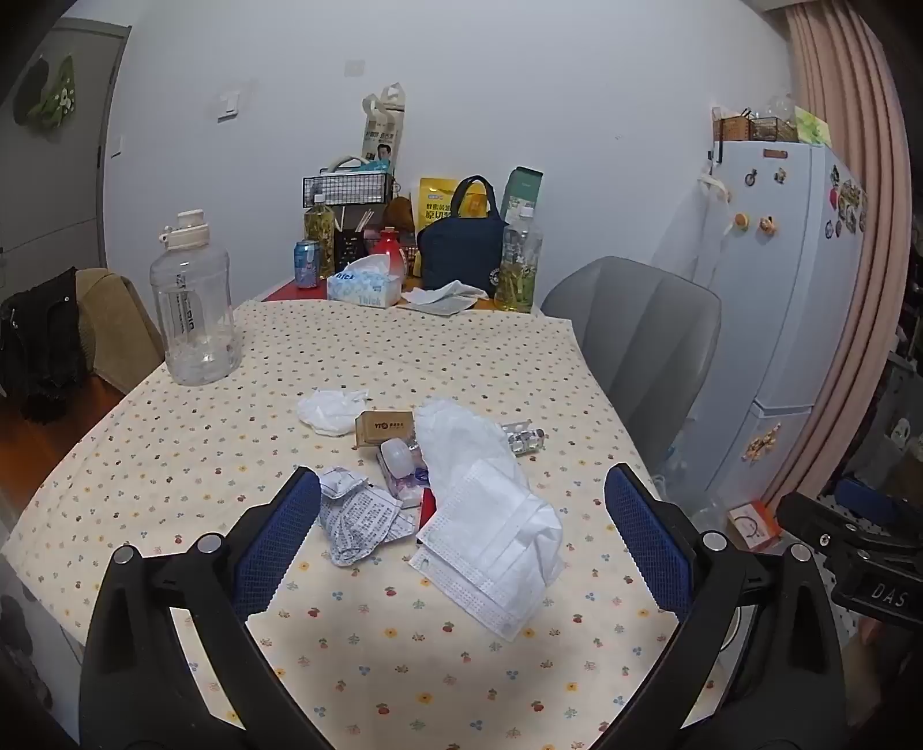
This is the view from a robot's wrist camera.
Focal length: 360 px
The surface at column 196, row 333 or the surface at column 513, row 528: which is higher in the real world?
The one that's higher is the surface at column 196, row 333.
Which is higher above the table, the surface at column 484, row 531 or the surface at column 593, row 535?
The one that's higher is the surface at column 484, row 531.
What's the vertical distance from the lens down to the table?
The camera is 234 mm above the table.
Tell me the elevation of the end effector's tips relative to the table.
The tool tip's height over the table is 143 mm.
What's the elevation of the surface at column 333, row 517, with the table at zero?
Relative to the table, the height of the surface at column 333, row 517 is 35 mm.
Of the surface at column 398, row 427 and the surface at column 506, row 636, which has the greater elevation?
Of the surface at column 398, row 427 and the surface at column 506, row 636, the surface at column 398, row 427 is higher.
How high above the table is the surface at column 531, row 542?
Measured up from the table, the surface at column 531, row 542 is at 40 mm.
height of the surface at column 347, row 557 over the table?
Relative to the table, the height of the surface at column 347, row 557 is 16 mm.
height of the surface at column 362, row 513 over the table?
Relative to the table, the height of the surface at column 362, row 513 is 31 mm.
